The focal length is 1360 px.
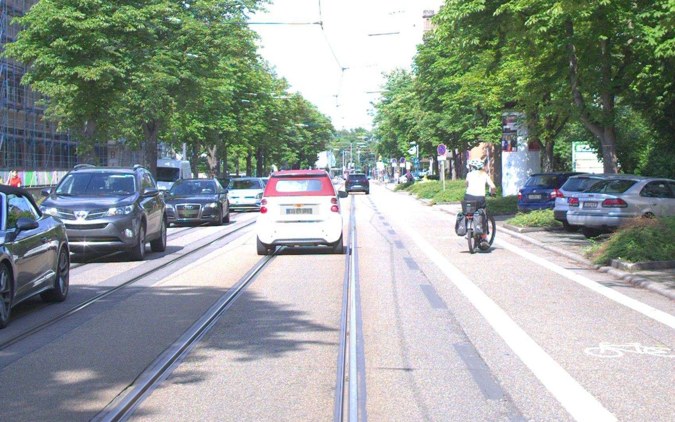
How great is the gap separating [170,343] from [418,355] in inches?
89.4

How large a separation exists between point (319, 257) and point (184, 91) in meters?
40.0

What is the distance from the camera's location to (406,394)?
30.6 feet

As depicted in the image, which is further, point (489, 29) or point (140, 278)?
point (489, 29)

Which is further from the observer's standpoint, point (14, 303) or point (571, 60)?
point (571, 60)

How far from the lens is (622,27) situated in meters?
35.8

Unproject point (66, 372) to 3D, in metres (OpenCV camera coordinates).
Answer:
(-2.07, 1.23, 10.47)

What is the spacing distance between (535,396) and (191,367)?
2.85m

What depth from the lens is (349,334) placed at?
12.8 metres

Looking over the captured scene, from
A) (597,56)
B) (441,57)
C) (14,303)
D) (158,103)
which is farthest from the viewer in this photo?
(441,57)

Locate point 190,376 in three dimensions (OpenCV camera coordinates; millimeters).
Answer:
(-1105, 1240, 10252)

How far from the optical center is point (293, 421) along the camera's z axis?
27.1ft

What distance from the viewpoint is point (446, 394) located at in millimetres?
9318

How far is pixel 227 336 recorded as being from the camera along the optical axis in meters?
12.6

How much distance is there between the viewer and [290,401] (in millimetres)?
9040

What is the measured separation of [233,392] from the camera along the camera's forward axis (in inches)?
373

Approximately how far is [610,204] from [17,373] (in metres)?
21.4

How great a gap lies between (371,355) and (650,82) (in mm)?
32754

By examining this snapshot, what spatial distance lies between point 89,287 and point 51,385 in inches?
328

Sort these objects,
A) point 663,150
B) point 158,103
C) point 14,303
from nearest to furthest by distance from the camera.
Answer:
1. point 14,303
2. point 663,150
3. point 158,103

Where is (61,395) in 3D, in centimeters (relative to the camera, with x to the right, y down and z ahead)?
(-187, 125, 926)

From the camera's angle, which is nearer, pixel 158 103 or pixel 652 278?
pixel 652 278

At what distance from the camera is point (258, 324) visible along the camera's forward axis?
539 inches
